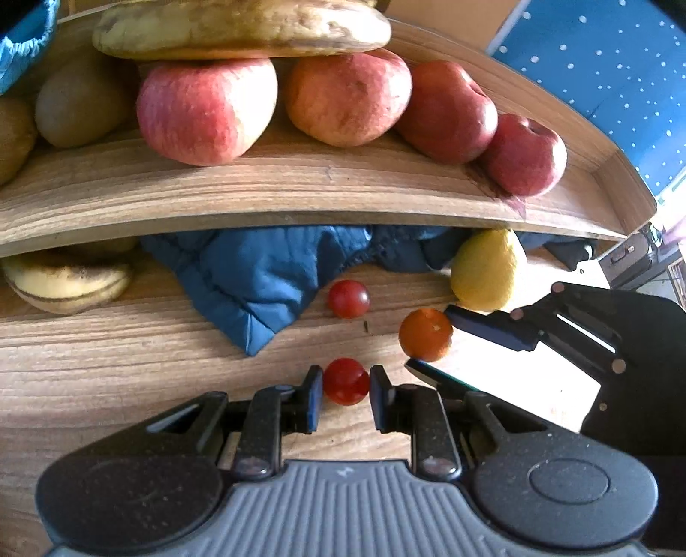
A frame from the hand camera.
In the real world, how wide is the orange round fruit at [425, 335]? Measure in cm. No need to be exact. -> 3 centimeters
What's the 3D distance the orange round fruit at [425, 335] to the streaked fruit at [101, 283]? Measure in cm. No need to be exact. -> 18 centimeters
